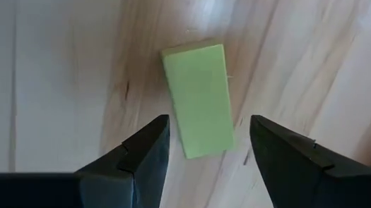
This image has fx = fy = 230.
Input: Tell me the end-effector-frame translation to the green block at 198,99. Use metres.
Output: Left by 0.006 meters / up by 0.009 meters / forward by 0.008 meters
